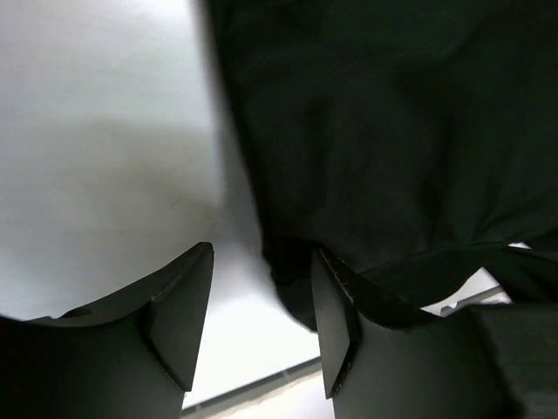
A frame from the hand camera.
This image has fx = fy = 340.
Input: What's the distance to the spot at <140, 367> from the camera position?
Output: 73mm
Input: Is the spot at <51, 282> farther from the camera than the spot at <209, 331>, or is it the other way around?
Output: The spot at <209, 331>
Input: Where along the depth axis is the spot at <276, 394>, counting from the camera?
Output: 330mm
Input: Is the gap between the camera and the spot at <198, 124> smaller than 280mm? (yes/no)
Output: Yes
